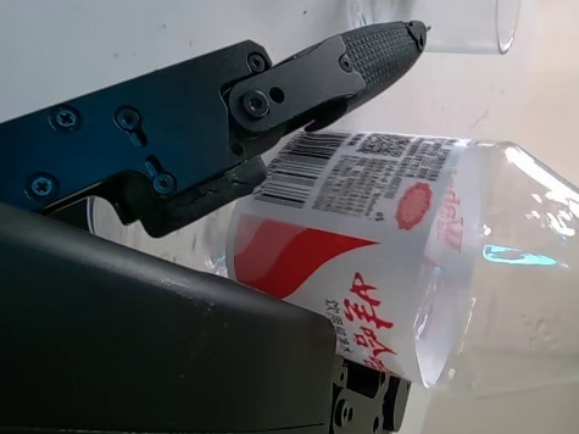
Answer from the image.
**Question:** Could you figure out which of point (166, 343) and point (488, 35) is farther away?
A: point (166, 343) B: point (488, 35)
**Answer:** B

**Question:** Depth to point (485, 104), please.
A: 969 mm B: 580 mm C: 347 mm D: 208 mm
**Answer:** B

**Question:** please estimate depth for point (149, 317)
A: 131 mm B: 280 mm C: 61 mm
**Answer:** C

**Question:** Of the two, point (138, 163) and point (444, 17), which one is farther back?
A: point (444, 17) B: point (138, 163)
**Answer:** A

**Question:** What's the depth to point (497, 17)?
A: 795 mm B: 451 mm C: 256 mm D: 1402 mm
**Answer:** C

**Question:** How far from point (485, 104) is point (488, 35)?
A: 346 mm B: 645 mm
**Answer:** A

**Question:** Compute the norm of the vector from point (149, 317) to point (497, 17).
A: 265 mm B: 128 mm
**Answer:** A

